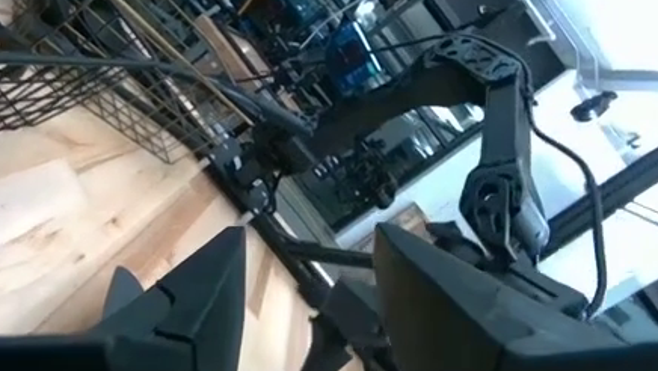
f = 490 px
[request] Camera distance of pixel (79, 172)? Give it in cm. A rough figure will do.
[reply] Somewhere near 42 cm.
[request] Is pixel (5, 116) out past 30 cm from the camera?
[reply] yes
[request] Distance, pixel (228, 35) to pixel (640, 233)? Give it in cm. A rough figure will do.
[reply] About 362 cm, straight-line.
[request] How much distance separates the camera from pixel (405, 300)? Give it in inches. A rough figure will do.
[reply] 4 in.
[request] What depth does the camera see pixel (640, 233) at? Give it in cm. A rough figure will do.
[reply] Somewhere near 411 cm.
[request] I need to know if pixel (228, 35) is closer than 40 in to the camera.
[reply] no
